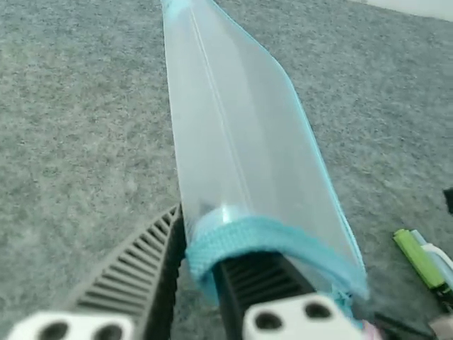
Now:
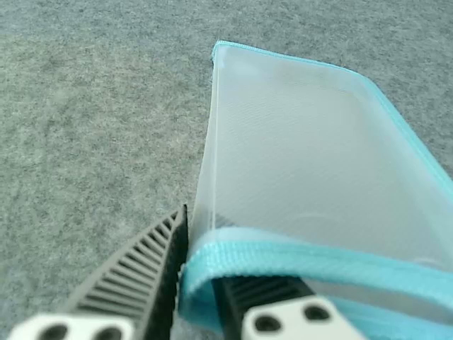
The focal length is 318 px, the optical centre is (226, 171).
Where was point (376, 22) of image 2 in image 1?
[297, 35]
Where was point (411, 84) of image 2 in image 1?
[326, 93]
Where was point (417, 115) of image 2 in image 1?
[330, 121]
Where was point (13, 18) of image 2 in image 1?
out of view
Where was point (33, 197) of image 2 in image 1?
out of view
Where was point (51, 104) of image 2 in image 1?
out of view
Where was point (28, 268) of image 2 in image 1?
out of view
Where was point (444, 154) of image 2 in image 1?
[352, 156]
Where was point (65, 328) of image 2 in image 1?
on the gripper
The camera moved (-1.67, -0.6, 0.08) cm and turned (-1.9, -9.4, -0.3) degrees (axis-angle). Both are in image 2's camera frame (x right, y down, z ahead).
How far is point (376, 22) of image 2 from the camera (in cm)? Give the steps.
In image 1: (297, 35)
Lens distortion: small
With the camera's turn undone = (297, 35) rotated by (1.9, 9.4, 0.3) degrees = (357, 15)
Shift in x = 357 - 376 = -19 px
Pixels from centre = 357 - 226 = 131 px
Depth = (focal length × move right - pixels from centre × move ahead) / shift = (318 × (-1.67) - 131 × 0.08) / (-19) = (-531.06 - 10.48) / (-19) = -541.54 / (-19) = 28.5 cm
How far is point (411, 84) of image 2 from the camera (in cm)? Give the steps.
In image 1: (326, 93)
Lens distortion: small
With the camera's turn undone = (326, 93) rotated by (1.9, 9.4, 0.3) degrees = (389, 77)
Shift in x = 389 - 411 = -22 px
Pixels from centre = 389 - 226 = 163 px
Depth = (focal length × move right - pixels from centre × move ahead) / shift = (318 × (-1.67) - 163 × 0.08) / (-22) = (-531.06 - 13.04) / (-22) = -544.1 / (-22) = 24.7 cm
